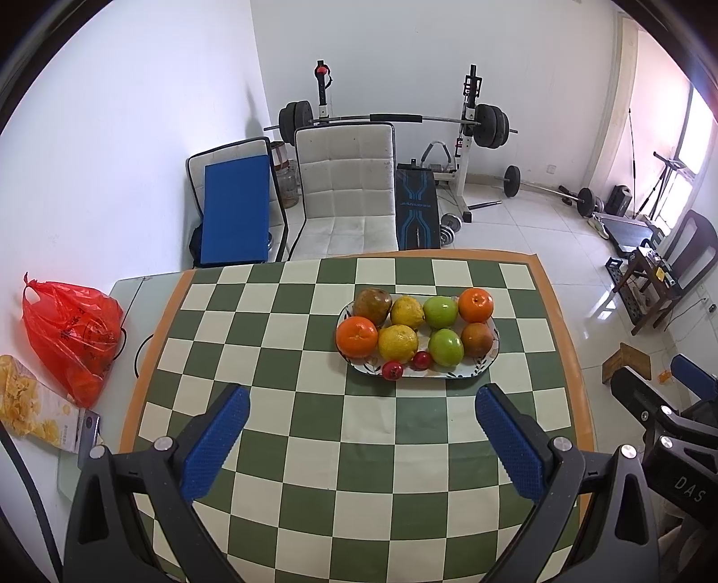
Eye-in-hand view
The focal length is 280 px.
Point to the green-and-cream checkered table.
(313,448)
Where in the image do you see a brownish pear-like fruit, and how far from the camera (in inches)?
(372,304), 17.3 inches
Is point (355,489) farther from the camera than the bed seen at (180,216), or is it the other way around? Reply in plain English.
This photo doesn't show any bed.
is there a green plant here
no
